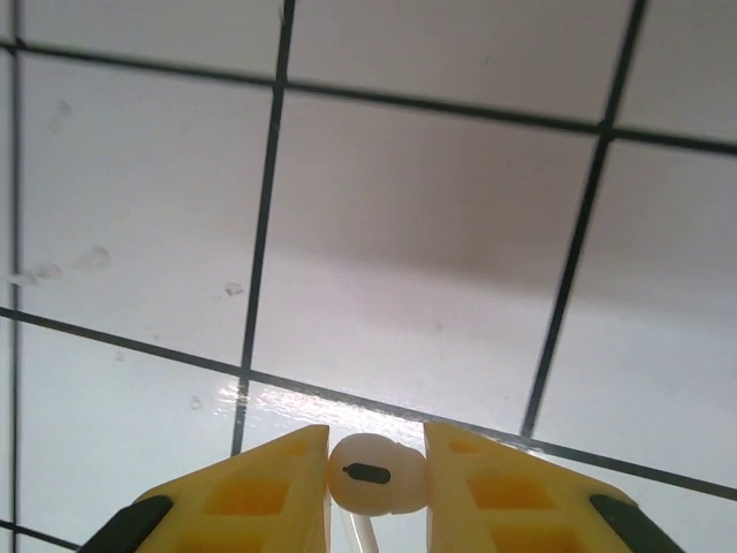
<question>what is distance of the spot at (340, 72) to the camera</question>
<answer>140 mm</answer>
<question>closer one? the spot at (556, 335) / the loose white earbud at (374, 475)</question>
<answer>The loose white earbud at (374, 475)</answer>
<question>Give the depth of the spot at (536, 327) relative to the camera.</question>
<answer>143 mm</answer>
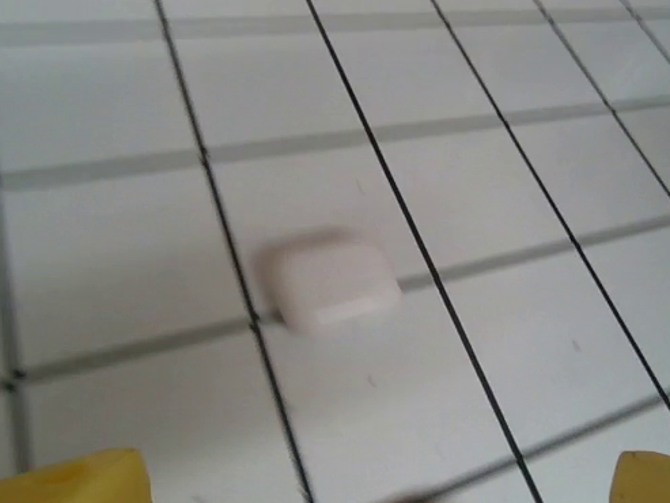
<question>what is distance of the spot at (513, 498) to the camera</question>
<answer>234 mm</answer>
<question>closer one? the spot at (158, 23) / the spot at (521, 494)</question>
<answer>The spot at (521, 494)</answer>
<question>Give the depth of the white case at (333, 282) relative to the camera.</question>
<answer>254 mm</answer>
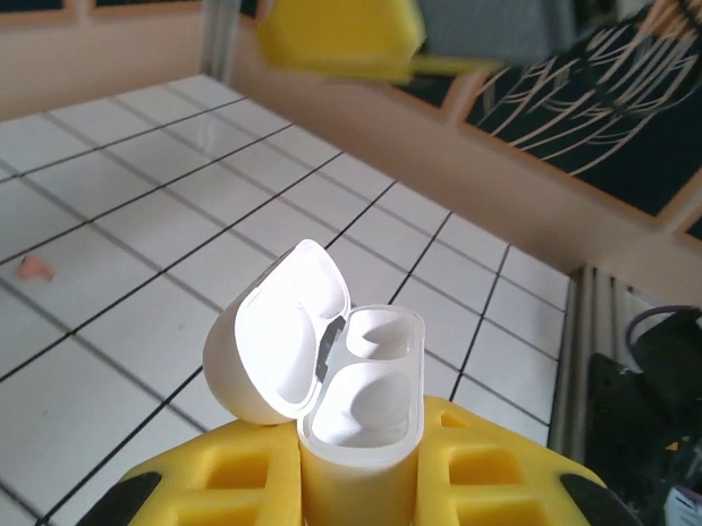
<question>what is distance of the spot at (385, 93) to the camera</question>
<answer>722 mm</answer>
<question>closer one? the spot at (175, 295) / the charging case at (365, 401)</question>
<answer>The charging case at (365, 401)</answer>
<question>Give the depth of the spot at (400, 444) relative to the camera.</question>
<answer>70 mm</answer>
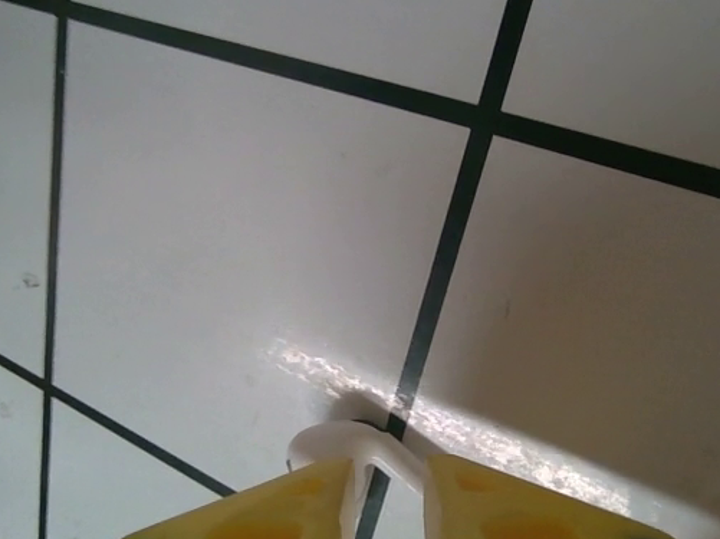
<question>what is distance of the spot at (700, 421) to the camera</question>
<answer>88 mm</answer>
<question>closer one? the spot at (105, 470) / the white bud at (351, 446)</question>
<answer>The white bud at (351, 446)</answer>
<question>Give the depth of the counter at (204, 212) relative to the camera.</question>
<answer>123 mm</answer>
